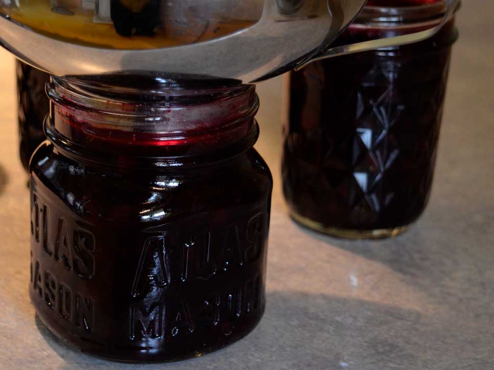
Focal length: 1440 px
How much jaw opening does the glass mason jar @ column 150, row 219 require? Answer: Probably around 0.074 metres.
